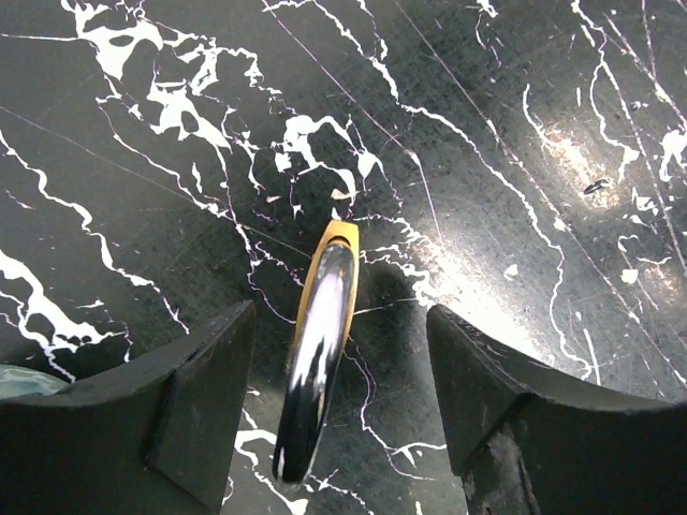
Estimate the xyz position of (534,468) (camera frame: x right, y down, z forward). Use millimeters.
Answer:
(31, 34, 67)

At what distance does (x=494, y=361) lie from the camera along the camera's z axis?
0.306 feet

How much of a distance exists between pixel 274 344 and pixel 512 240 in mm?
107

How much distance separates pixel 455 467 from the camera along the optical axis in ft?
0.372

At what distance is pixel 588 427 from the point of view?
2.07 inches

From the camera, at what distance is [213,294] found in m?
0.174

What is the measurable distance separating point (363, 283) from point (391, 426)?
0.061m

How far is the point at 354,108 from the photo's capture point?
16.9cm

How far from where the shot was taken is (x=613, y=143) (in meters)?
0.169

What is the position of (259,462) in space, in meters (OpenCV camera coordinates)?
(-0.036, 0.086, 0.177)

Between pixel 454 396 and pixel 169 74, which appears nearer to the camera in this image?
pixel 454 396

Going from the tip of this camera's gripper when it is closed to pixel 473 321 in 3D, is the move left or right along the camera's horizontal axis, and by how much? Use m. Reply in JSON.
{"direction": "right", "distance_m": 0.055}

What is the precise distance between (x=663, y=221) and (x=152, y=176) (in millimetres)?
211

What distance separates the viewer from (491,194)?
0.559 ft

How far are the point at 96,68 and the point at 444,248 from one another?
6.35 inches

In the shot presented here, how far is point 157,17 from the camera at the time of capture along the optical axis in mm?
169

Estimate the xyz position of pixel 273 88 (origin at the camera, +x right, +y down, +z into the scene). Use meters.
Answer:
(-0.029, -0.070, 0.169)

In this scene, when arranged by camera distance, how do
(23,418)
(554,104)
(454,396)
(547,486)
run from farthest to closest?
1. (554,104)
2. (454,396)
3. (547,486)
4. (23,418)

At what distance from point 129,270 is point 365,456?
0.126 meters

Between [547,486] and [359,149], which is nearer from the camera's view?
[547,486]

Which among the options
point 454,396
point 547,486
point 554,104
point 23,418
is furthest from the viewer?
point 554,104

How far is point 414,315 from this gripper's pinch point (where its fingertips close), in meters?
0.039

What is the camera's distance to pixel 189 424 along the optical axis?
8.9 cm

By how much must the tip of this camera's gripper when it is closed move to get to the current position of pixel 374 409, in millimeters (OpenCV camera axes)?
(14, 43, 26)

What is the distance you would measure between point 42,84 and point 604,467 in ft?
0.724

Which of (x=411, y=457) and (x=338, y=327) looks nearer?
(x=338, y=327)

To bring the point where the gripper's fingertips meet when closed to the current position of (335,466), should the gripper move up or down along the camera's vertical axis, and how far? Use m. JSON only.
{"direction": "down", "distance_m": 0.068}
